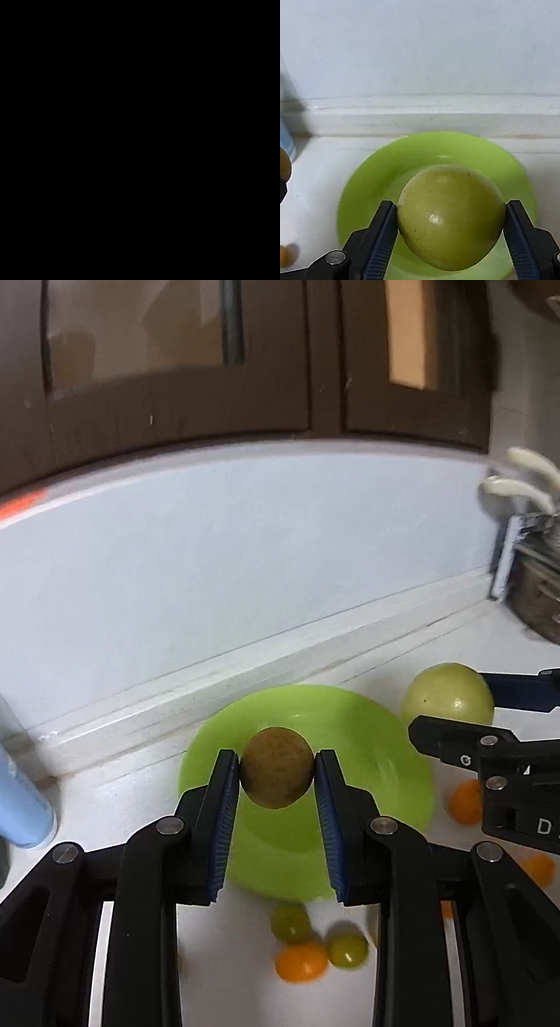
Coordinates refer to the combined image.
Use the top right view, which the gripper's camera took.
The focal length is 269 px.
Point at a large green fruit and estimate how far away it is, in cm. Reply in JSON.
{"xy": [452, 217], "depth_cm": 10.1}
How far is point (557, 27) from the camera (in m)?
0.274
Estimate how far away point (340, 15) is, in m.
0.281
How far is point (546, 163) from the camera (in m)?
0.340
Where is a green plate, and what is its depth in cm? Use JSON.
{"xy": [377, 183], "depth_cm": 31.7}
